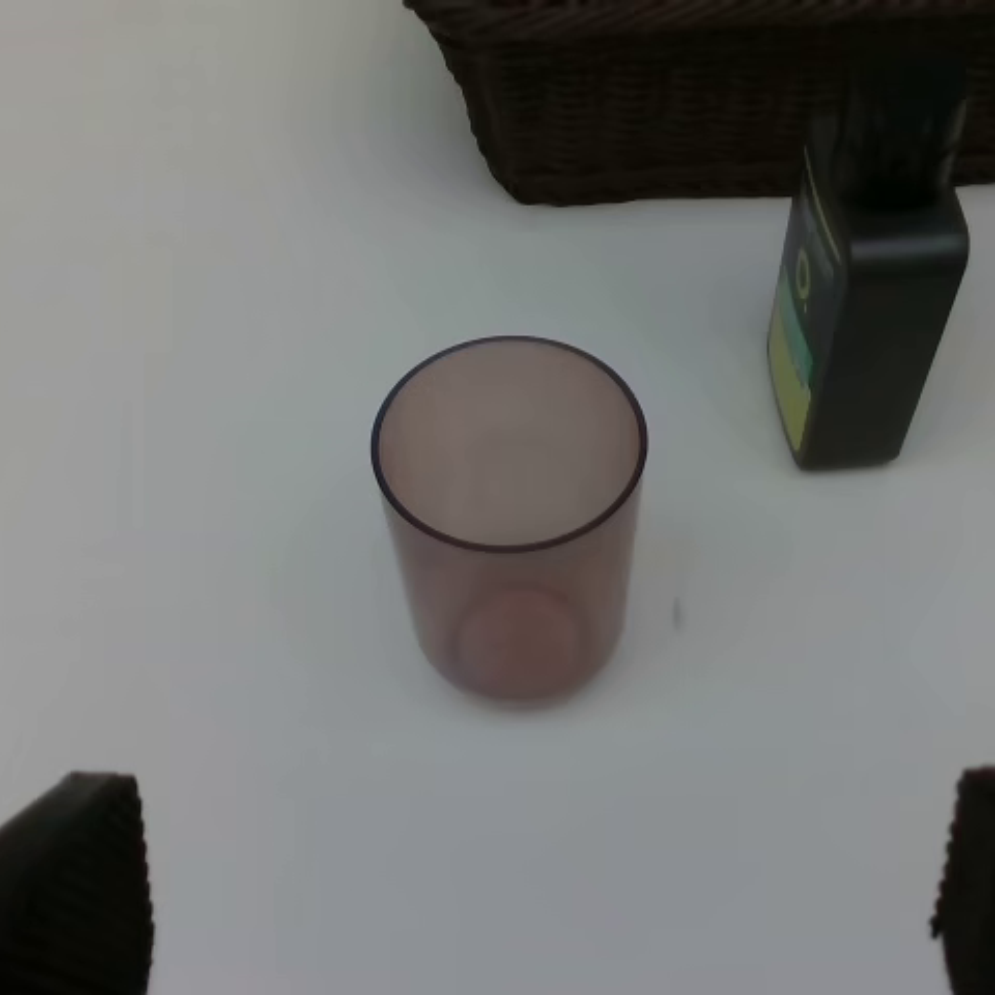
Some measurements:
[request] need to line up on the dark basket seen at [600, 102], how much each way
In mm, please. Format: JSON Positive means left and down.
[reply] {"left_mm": -31, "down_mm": -29}
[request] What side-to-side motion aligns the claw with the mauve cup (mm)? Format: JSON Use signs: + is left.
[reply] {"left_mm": 3}
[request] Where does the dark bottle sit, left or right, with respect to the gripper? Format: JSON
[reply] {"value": "right"}
